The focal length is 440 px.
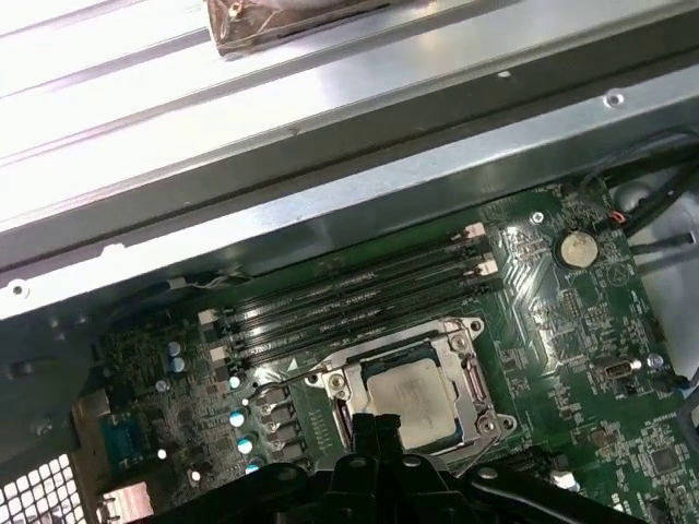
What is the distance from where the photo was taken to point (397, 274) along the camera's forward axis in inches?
9.38

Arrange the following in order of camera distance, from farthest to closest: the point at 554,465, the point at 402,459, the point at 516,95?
1. the point at 554,465
2. the point at 402,459
3. the point at 516,95

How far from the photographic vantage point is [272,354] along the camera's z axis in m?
0.24

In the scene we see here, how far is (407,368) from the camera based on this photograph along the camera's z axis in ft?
0.75

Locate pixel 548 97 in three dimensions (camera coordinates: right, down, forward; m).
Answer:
(0.045, -0.037, 0.095)

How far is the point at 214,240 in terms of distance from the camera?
9.5 cm

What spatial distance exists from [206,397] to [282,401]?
1.68 inches

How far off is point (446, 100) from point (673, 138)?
0.21 metres

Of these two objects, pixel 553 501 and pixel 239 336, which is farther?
pixel 239 336

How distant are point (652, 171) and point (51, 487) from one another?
0.35 m

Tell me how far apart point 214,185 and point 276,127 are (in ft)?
0.64

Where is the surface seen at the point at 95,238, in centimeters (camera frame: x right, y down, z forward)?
(-5.5, -0.6, 9.5)

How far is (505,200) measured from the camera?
24.4 cm

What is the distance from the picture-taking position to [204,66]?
27.7cm

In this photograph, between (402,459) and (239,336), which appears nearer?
(402,459)

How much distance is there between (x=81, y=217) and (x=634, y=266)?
0.26m

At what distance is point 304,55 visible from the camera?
276 millimetres

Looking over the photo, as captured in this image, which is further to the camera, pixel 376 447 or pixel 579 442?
pixel 579 442

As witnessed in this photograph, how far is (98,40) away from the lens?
27.9cm

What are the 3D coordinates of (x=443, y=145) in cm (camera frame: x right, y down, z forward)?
(2.1, -2.7, 9.5)

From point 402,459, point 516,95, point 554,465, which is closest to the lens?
point 516,95

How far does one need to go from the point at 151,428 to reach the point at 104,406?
33mm

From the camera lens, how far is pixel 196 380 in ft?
0.79
